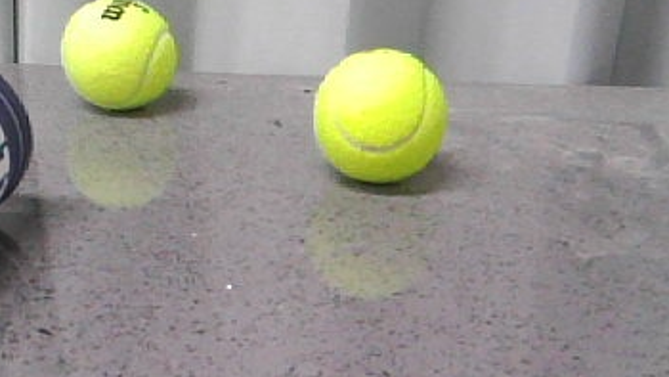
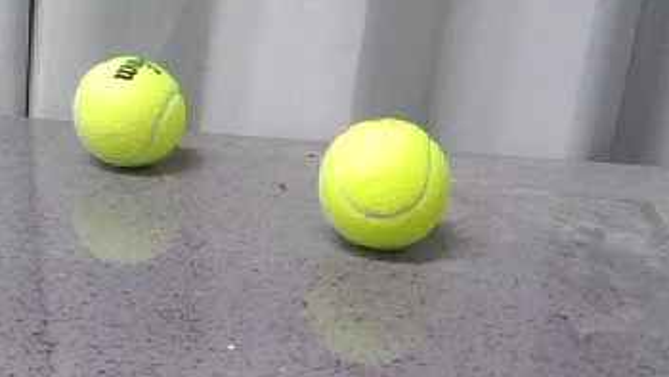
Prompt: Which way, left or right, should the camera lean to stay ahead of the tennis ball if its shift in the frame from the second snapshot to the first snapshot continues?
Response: Right.

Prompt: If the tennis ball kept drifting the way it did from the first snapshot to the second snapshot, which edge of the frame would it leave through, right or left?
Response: Left.

